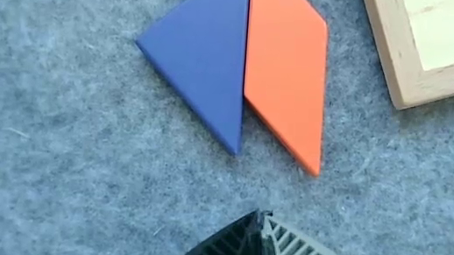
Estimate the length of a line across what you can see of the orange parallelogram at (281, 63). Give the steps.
Actual span ≈ 2.4 cm
Endpoints: (246, 62), (325, 66)
Span in the image = √((325 - 246)² + (66 - 62)²) = 79 px
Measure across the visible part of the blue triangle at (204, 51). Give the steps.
Actual span ≈ 3.1 cm
Endpoints: (139, 47), (245, 54)
Span in the image = √((245 - 139)² + (54 - 47)²) = 106 px
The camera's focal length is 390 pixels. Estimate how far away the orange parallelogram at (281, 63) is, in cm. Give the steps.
Distance from the camera = focal length × actual span / span in the image = 390 × 2.4 / 79 = 11.8 cm
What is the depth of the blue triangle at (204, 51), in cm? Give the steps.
Distance from the camera = focal length × actual span / span in the image = 390 × 3.1 / 106 = 11.4 cm
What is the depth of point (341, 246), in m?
0.13
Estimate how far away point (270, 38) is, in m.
0.12
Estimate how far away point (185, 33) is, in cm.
11.9
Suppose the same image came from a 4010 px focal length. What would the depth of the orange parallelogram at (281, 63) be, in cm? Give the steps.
Distance from the camera = focal length × actual span / span in the image = 4010 × 2.4 / 79 = 121.8 cm
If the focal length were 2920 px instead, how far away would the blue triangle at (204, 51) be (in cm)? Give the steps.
Distance from the camera = focal length × actual span / span in the image = 2920 × 3.1 / 106 = 85.4 cm
